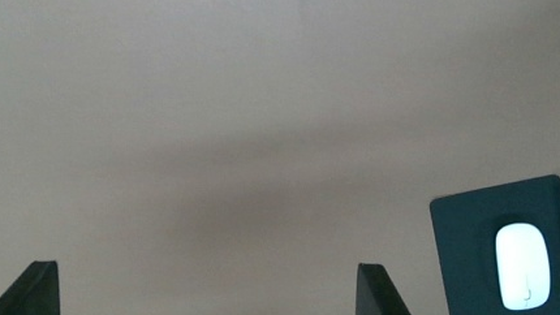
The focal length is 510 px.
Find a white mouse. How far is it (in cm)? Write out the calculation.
Position in the image: (518, 241)
Edge pixels: (518, 222), (528, 309)
Span in the image = √((528 - 518)² + (309 - 222)²) = 88 px
Real span ≈ 11.3 cm
Distance from the camera = focal length · real span / span in the image = 510 · 11.3 / 88 = 65.5 cm
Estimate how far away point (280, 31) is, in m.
0.606
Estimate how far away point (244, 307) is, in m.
0.652
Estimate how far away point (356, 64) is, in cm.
60.7
